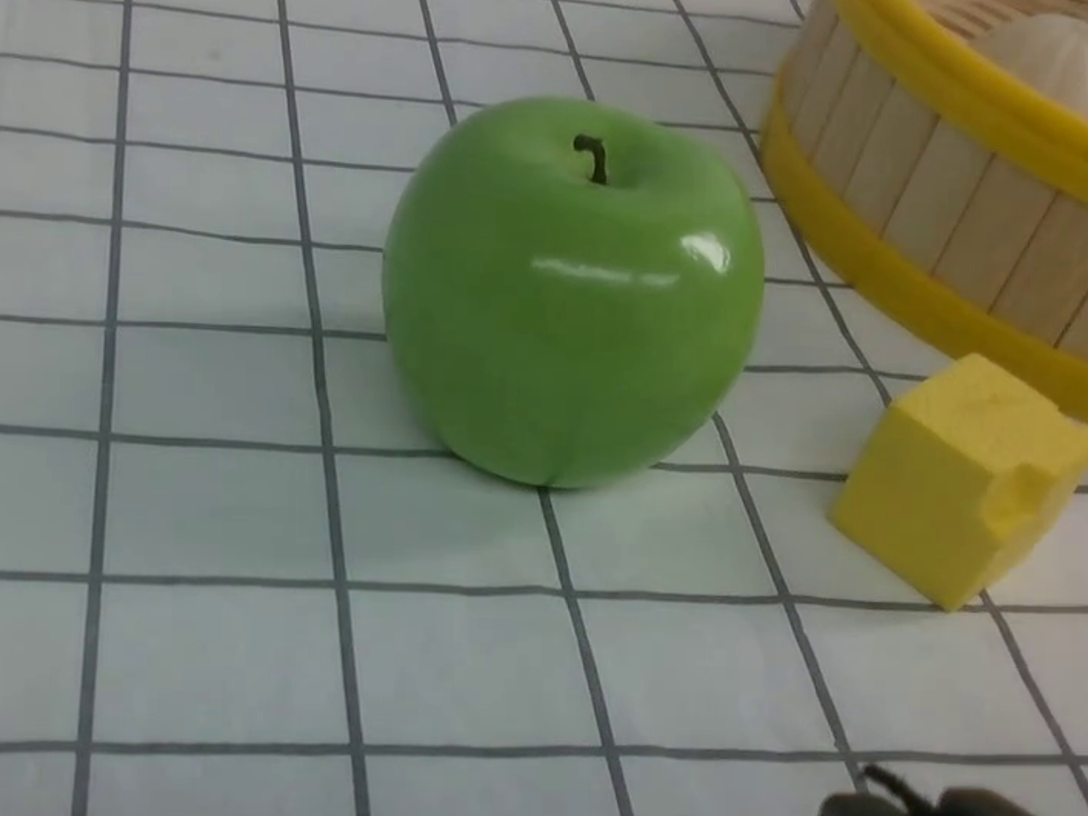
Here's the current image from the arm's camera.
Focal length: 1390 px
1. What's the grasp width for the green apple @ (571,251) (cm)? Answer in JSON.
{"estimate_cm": 7.6}
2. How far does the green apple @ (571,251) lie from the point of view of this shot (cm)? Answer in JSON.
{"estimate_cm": 25.9}
